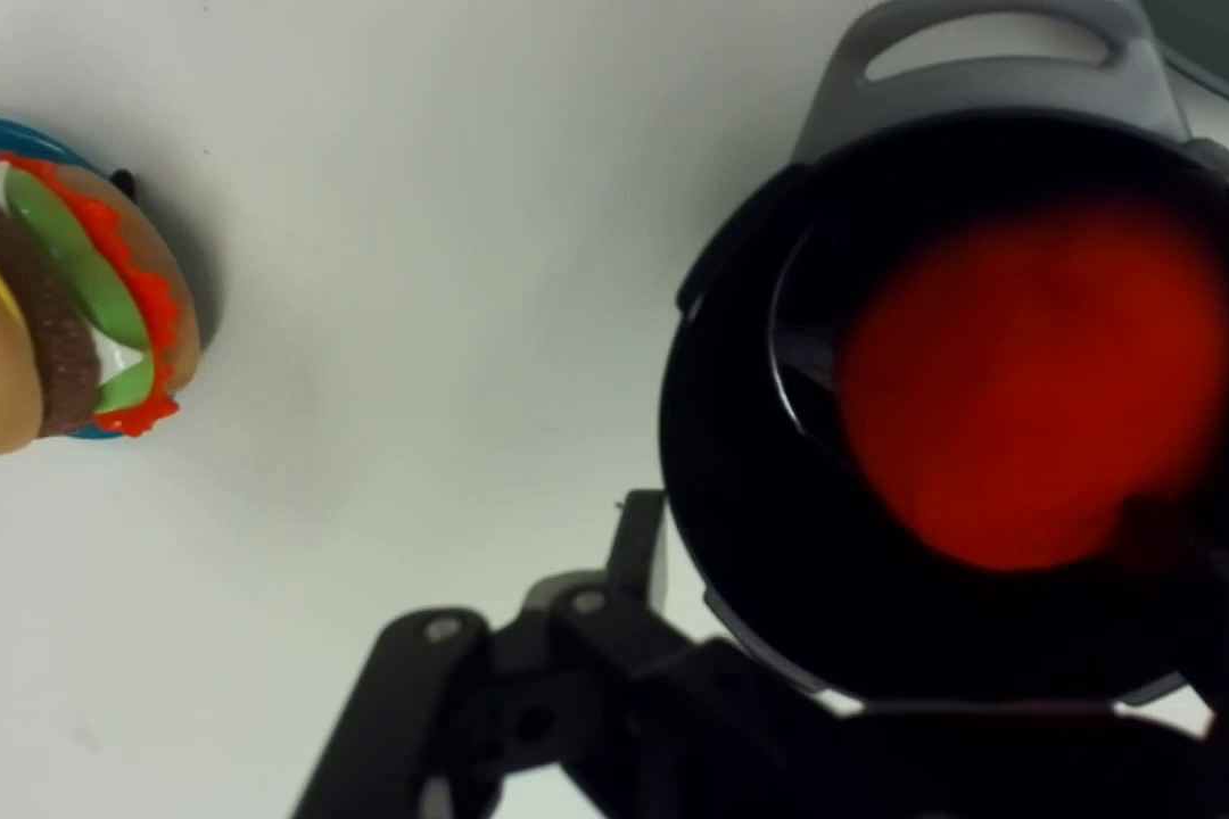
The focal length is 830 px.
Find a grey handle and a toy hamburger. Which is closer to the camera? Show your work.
Grey handle: at (1119, 89), depth: about 12.2 cm
Toy hamburger: at (98, 348), depth: about 20.8 cm
Depths: 12.2 < 20.8
Closer: grey handle
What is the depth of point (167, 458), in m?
0.275
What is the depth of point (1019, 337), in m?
0.137
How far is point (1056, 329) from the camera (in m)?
0.136
